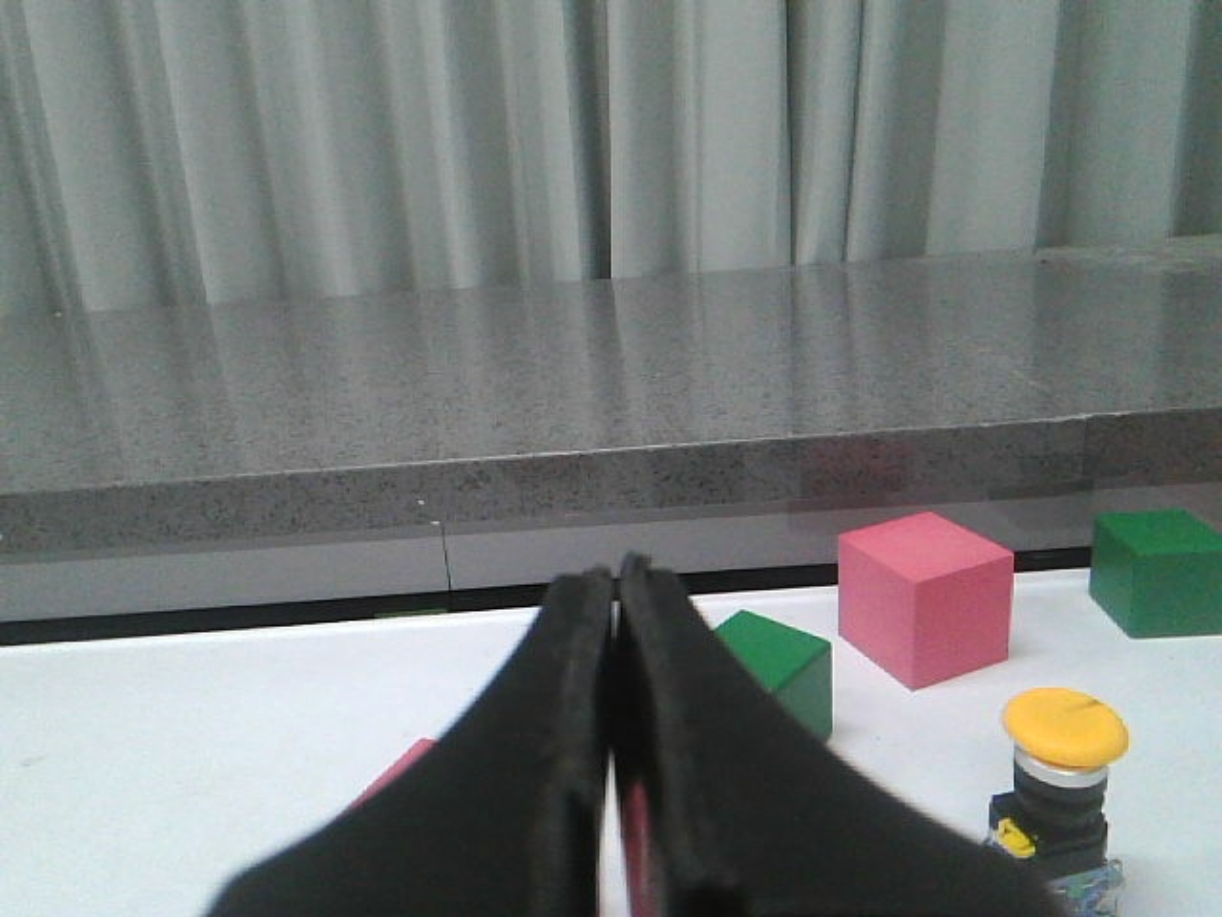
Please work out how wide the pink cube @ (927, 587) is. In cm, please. Around 8.4 cm, I'd say.
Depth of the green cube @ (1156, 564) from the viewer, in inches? It's roughly 18.8 in from the lens.
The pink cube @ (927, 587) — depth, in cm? Maybe 44.8 cm.
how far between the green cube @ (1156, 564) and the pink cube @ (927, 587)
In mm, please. Around 129 mm, point to point.
